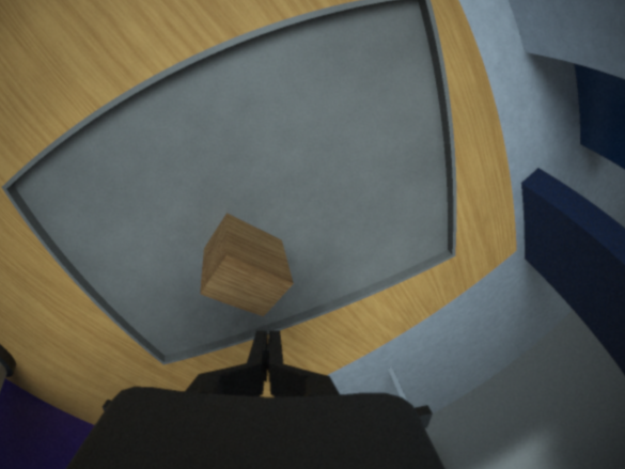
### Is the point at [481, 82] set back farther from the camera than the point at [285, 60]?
Yes.

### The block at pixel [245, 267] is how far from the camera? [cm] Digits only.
16.7

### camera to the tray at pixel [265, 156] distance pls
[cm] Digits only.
18.1

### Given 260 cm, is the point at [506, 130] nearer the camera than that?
Yes.

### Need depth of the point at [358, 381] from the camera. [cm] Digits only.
210.6

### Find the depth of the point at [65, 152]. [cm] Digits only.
14.0

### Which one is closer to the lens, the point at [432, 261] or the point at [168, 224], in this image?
point at [168, 224]

